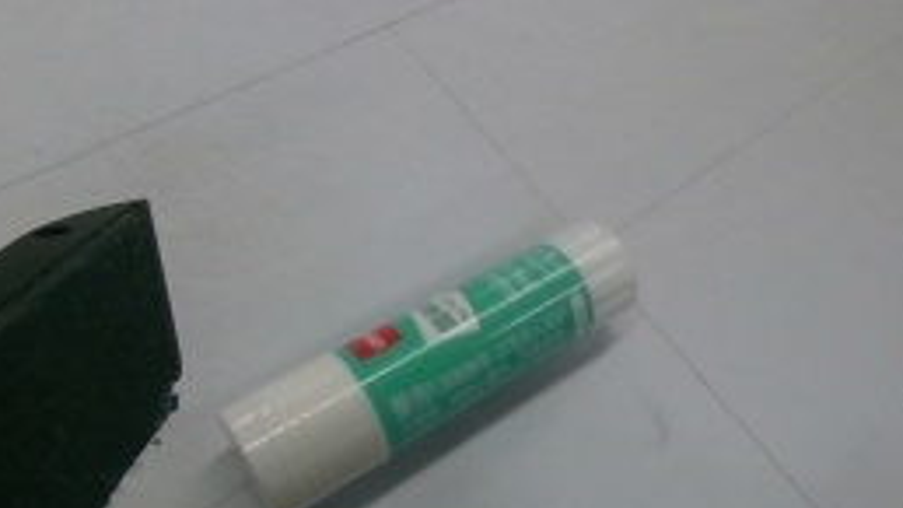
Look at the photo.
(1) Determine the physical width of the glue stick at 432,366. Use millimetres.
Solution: 25
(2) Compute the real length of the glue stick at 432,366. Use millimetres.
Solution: 95
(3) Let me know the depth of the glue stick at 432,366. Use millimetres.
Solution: 157
